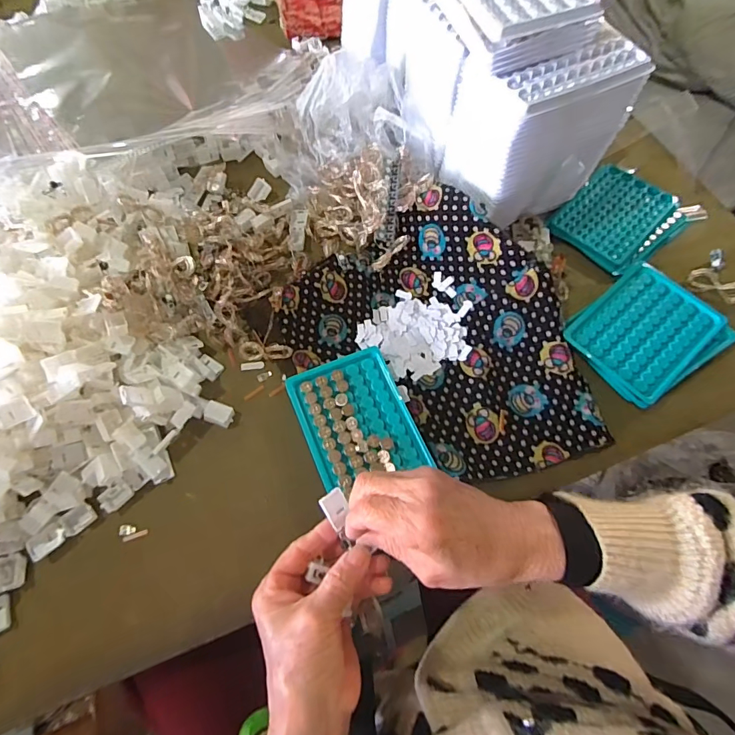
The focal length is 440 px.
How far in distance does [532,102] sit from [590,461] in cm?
31.0

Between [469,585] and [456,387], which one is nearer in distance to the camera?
[469,585]

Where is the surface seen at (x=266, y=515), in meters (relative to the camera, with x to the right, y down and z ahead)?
(-0.092, 0.132, 0.386)

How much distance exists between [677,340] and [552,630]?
0.309 m

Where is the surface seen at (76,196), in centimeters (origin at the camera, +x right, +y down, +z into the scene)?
(-30.7, -18.0, 42.6)

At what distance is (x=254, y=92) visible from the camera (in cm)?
57.1

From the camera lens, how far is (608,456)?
0.423 meters

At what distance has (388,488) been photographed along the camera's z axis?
0.987 ft

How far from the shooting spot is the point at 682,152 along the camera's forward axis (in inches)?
58.04

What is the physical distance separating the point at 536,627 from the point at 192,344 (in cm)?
44.4

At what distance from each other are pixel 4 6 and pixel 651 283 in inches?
41.07

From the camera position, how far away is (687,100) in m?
1.390

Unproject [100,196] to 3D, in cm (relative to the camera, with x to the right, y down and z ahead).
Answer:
(-30.6, -19.5, 46.5)

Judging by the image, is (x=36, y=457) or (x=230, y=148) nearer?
(x=36, y=457)

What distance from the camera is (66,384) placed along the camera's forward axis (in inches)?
12.96

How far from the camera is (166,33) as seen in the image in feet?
2.041

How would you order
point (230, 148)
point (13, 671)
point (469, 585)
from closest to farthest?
point (469, 585), point (13, 671), point (230, 148)

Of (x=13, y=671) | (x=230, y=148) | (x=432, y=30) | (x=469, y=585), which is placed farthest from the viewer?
(x=230, y=148)

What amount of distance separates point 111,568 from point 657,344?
21.23 inches

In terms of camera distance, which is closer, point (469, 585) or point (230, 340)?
point (469, 585)

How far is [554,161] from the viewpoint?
0.447 m

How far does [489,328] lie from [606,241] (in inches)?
7.05

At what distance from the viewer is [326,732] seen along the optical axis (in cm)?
27.2
